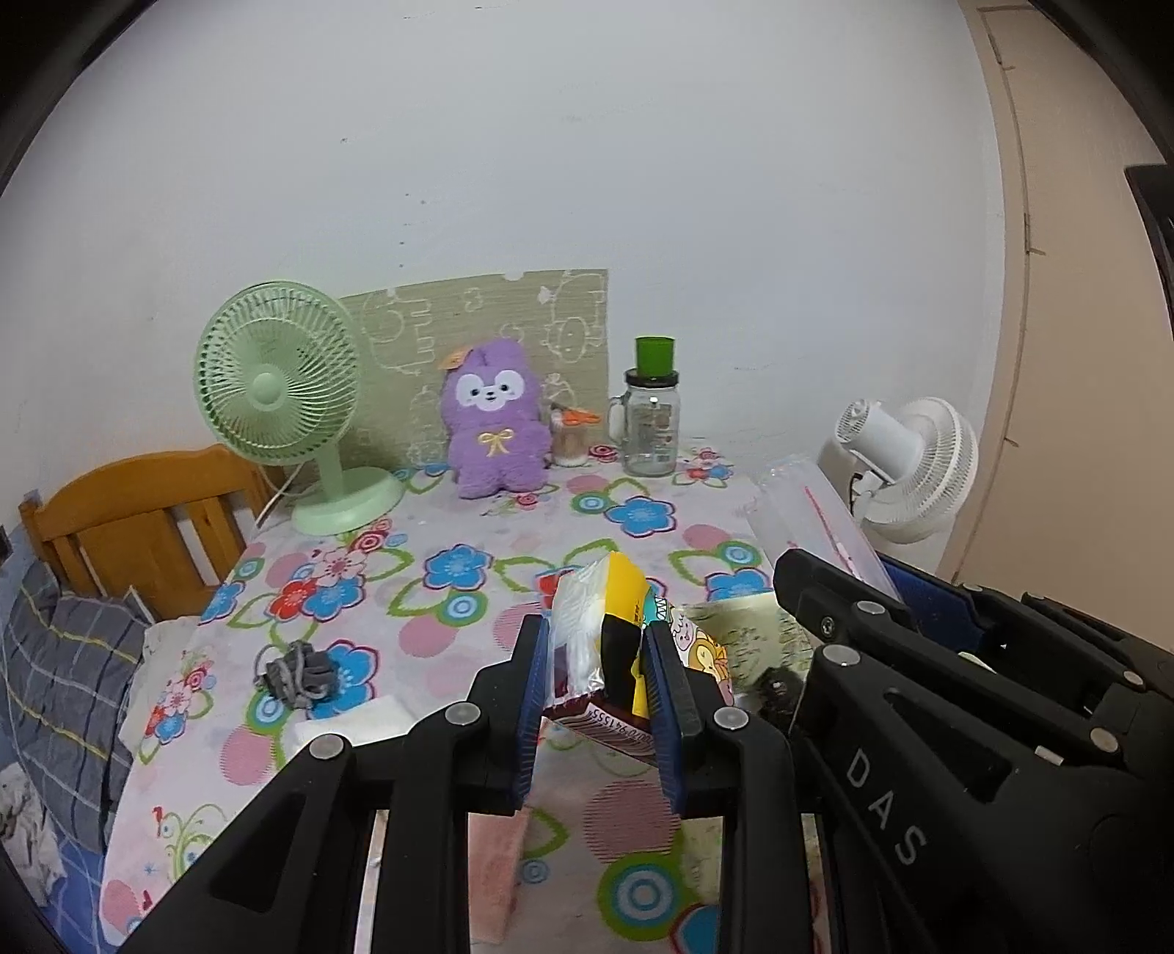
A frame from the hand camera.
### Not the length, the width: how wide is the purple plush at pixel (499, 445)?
13 cm.

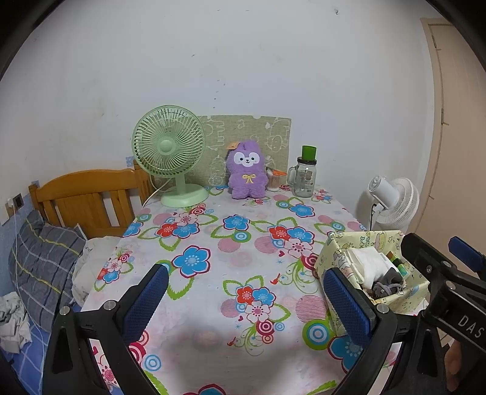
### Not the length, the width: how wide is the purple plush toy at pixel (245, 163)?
12 cm.

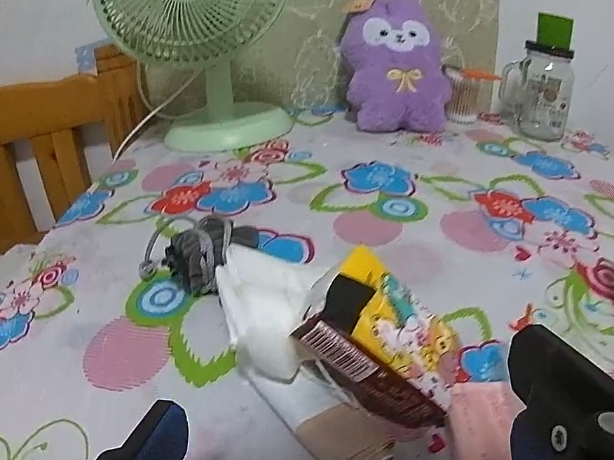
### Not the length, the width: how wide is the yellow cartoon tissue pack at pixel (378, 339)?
5 cm.

